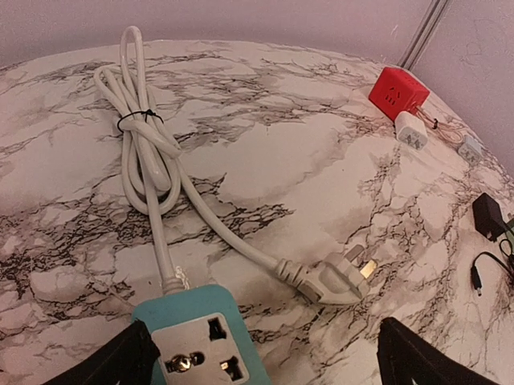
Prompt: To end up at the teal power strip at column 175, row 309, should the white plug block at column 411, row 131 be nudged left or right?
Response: Left

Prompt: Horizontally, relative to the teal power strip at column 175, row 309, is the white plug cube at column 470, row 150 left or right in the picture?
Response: Right

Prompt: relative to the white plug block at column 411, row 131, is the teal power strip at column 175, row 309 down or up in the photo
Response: Down

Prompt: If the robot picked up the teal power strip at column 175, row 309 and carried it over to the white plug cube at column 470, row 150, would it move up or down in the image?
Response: Up

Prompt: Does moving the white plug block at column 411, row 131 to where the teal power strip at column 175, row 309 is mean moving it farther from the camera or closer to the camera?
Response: Closer

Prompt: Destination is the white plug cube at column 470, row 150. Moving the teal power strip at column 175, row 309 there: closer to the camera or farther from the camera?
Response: Farther

